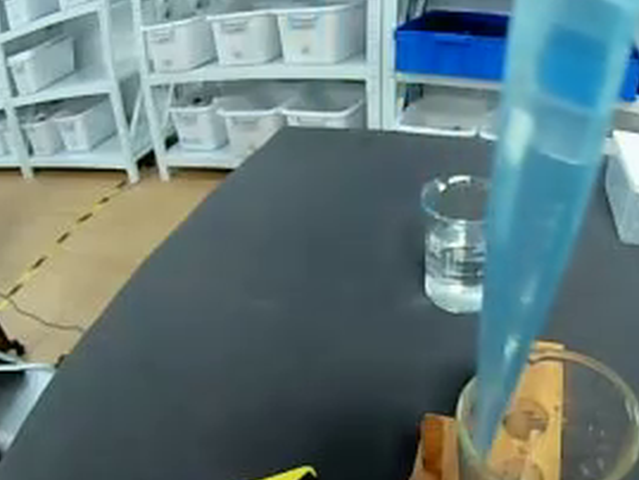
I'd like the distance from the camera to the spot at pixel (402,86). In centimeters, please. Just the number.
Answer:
190
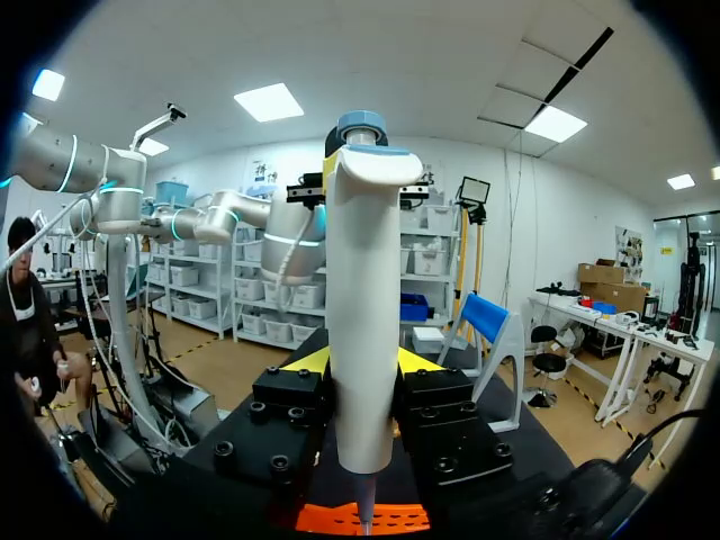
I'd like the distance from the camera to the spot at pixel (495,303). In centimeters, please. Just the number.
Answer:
254
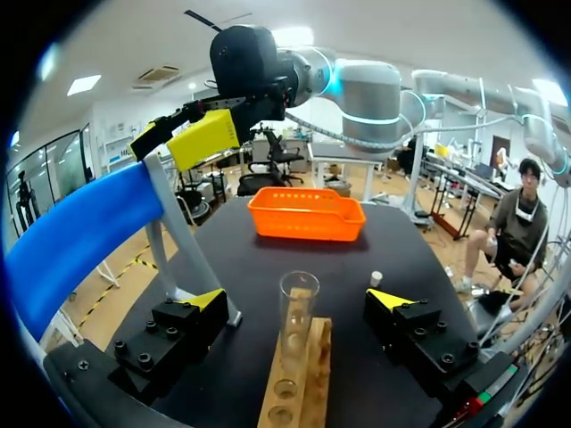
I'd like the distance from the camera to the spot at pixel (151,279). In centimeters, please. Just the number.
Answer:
125
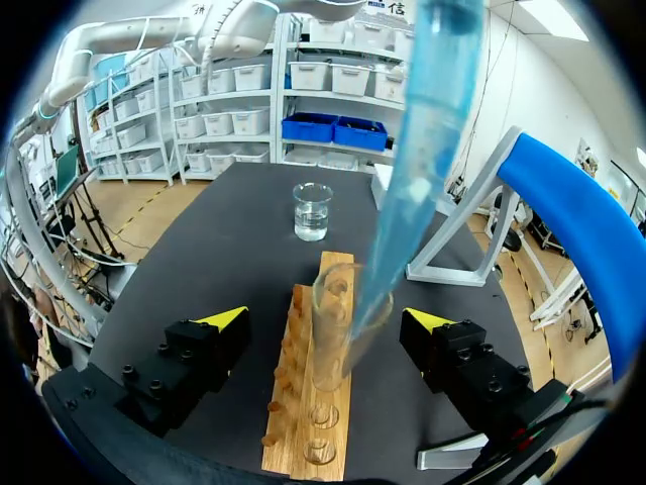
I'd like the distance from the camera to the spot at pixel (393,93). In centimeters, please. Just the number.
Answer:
127
